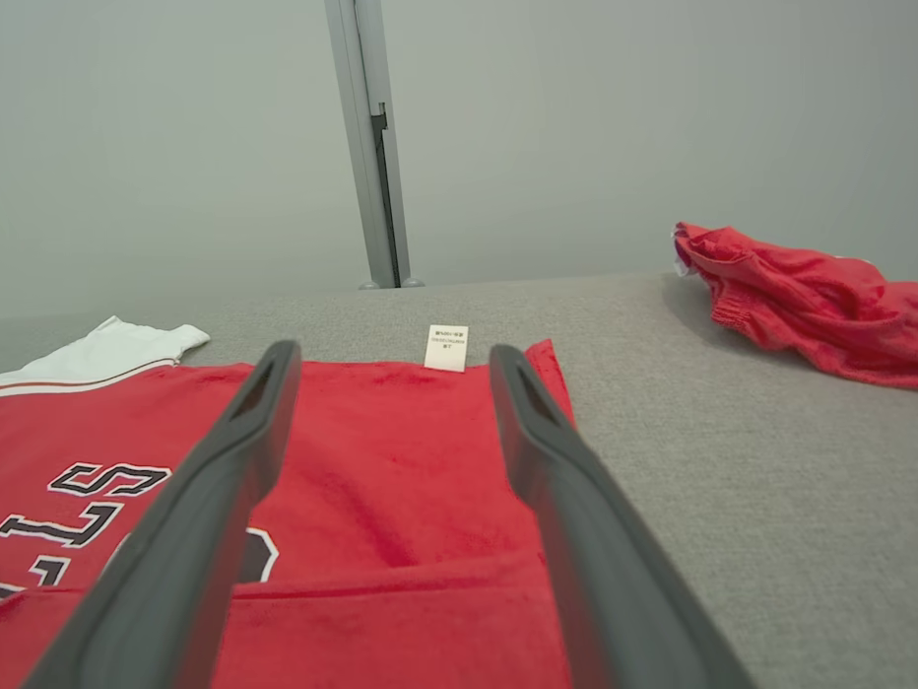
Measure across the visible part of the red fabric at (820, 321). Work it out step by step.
True size ≈ 6.7 cm
Endpoints: (810, 362), (838, 257)
Apparent size = √((838 − 810)² + (362 − 257)²) = 109 px
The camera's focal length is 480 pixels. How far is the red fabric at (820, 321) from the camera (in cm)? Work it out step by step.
Depth = focal length × true size / apparent size = 480 × 6.7 / 109 = 29.5 cm
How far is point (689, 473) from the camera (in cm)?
23.0
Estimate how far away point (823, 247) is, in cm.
67.0
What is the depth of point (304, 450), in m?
0.257
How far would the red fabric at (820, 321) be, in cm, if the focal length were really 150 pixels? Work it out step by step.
Depth = focal length × true size / apparent size = 150 × 6.7 / 109 = 9.2 cm
